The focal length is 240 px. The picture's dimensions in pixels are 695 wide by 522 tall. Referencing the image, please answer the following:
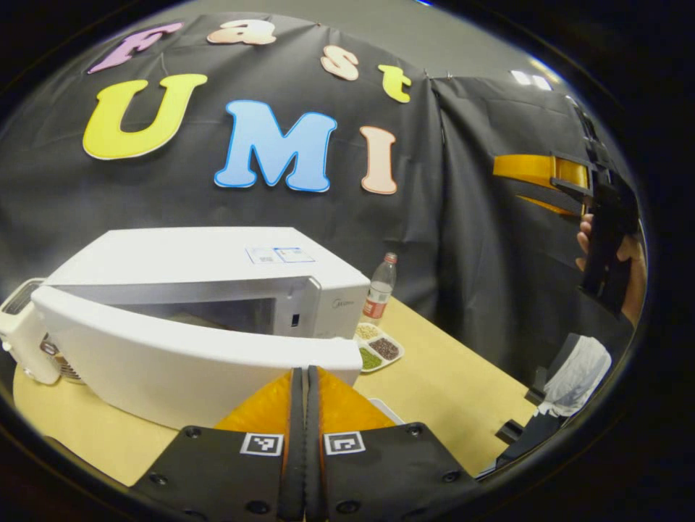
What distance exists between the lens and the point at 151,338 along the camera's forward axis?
9.6 cm

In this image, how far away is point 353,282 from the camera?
293 millimetres

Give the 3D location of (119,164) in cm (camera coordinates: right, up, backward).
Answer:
(-53.8, 28.7, -30.6)

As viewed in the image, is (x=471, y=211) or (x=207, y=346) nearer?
(x=207, y=346)

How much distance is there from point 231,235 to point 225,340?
310 millimetres

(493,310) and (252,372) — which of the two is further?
(493,310)

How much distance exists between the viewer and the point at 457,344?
640 millimetres

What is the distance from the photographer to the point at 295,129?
1.939ft

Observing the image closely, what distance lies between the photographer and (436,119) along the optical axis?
89.9 cm

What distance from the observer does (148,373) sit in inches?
3.80

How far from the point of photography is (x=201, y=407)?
119 millimetres

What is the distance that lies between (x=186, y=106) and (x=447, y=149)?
1.094m

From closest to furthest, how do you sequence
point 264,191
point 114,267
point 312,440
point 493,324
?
point 312,440 < point 114,267 < point 264,191 < point 493,324

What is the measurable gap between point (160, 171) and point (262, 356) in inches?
23.26

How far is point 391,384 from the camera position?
442mm

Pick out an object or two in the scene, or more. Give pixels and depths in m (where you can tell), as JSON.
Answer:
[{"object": "small white appliance", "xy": [19, 319]}, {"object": "wooden table", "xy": [453, 391], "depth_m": 0.432}, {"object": "white microwave", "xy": [213, 261], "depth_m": 0.258}, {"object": "small bottle", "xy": [381, 289], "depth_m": 0.610}]

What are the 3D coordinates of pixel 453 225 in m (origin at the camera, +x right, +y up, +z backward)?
(0.503, 0.187, -0.993)

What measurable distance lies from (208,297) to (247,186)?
0.462m
